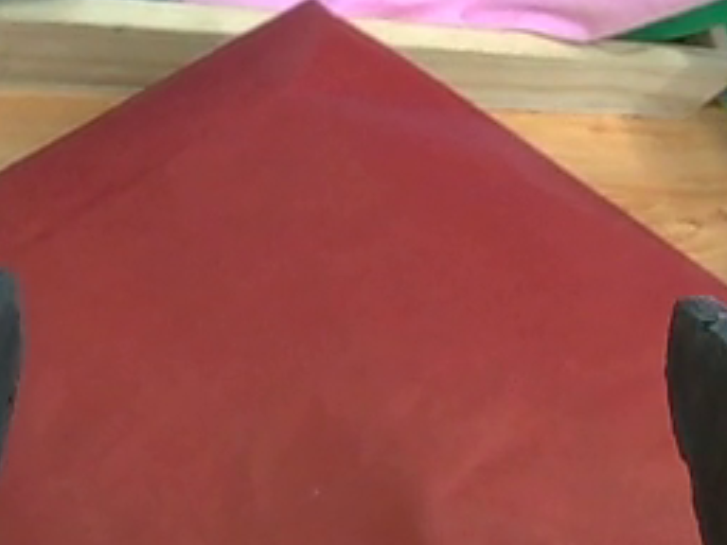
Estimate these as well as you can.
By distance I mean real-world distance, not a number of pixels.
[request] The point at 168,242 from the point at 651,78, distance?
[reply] About 41.3cm, straight-line.
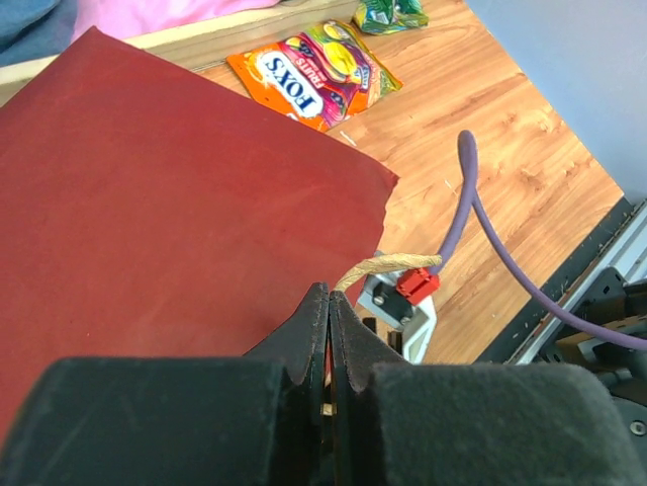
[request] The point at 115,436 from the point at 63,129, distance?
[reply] About 26.3cm, straight-line.
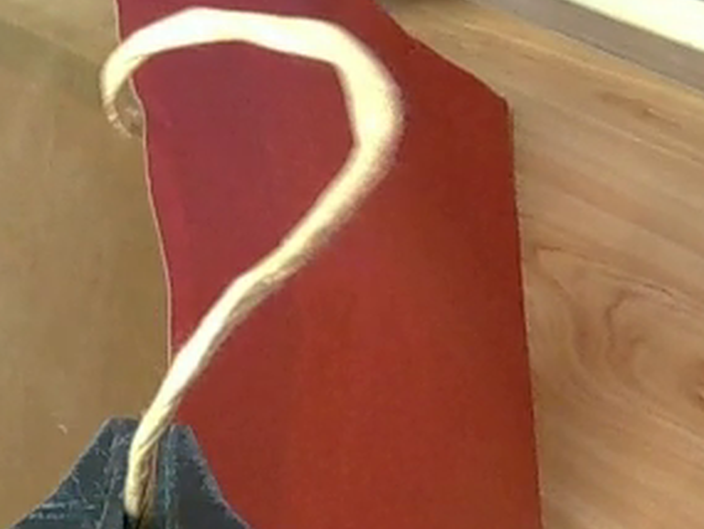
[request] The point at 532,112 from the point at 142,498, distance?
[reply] About 35.2cm, straight-line.
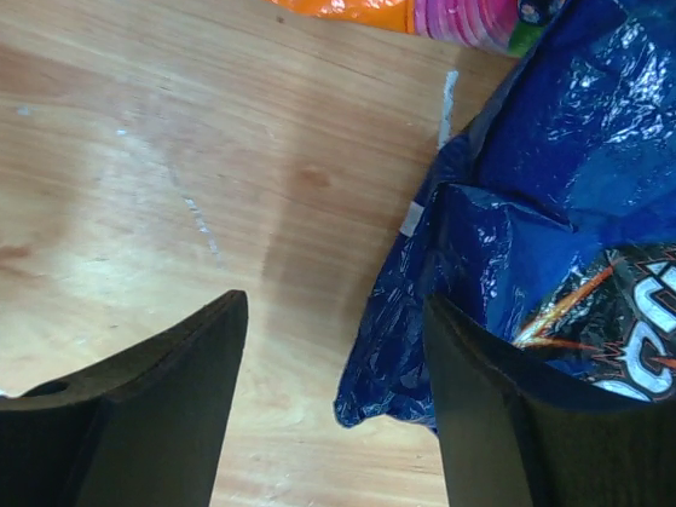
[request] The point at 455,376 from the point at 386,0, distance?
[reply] About 10.0cm, straight-line.
